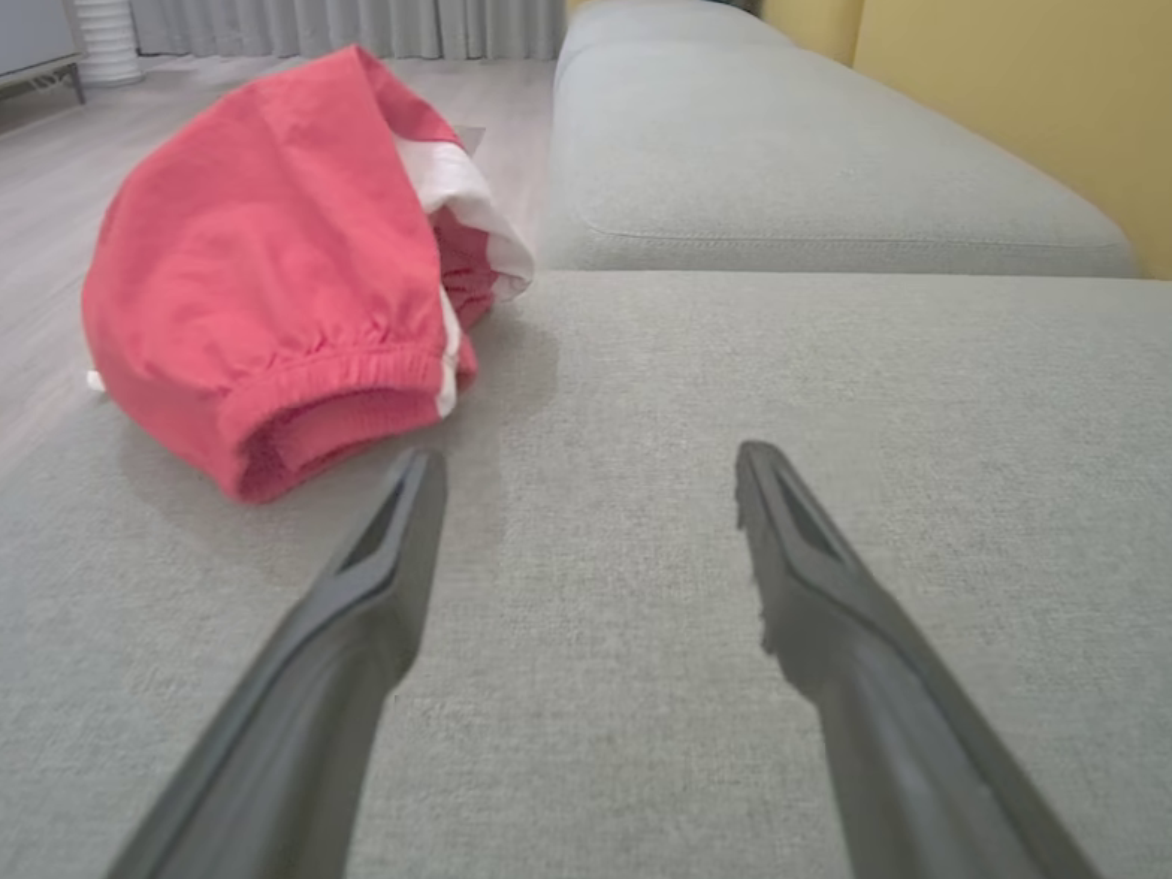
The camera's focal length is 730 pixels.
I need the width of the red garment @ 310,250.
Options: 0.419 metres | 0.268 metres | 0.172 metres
0.172 metres
